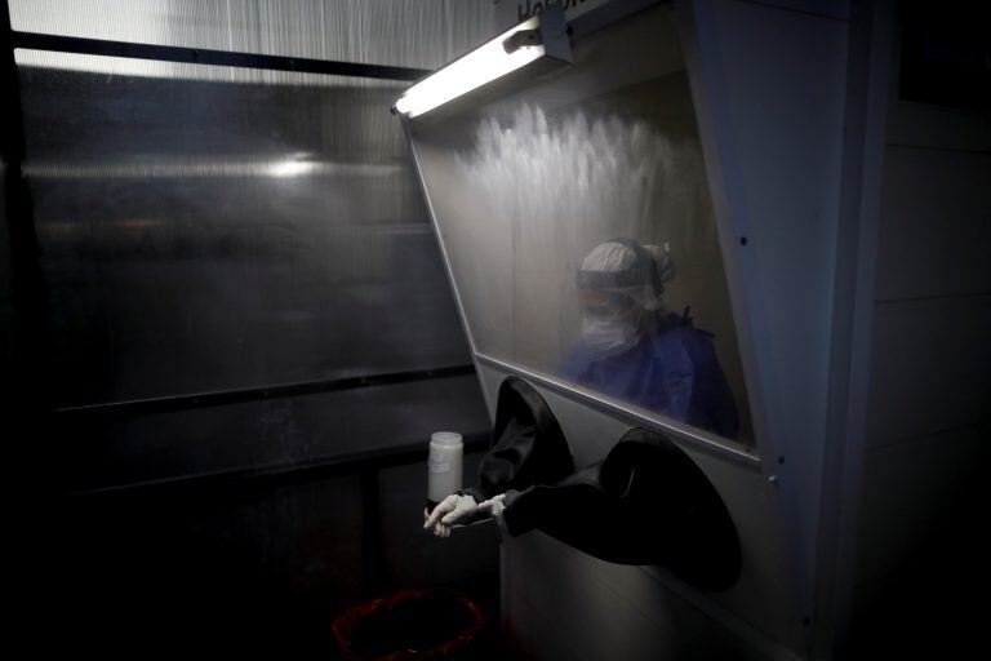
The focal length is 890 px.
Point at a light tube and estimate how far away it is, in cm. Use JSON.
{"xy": [470, 71], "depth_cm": 214.0}
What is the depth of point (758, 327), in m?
1.70
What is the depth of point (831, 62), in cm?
169.9
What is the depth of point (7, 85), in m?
2.57
